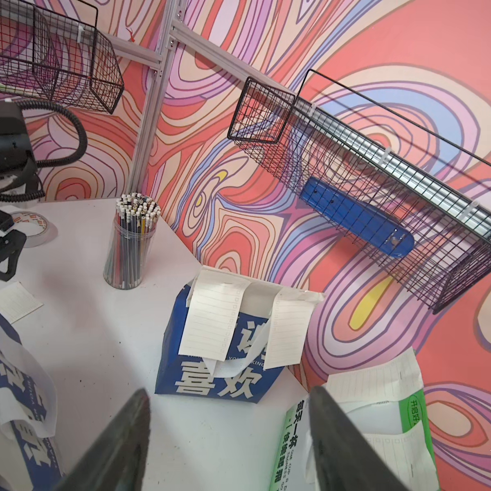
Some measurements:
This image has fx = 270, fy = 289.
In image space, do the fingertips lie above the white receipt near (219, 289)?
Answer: no
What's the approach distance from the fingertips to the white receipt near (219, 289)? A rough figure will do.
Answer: approx. 25 centimeters
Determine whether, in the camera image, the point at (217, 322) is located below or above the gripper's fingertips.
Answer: above
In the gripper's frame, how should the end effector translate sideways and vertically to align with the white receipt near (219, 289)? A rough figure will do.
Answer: left: 2 centimeters and down: 13 centimeters
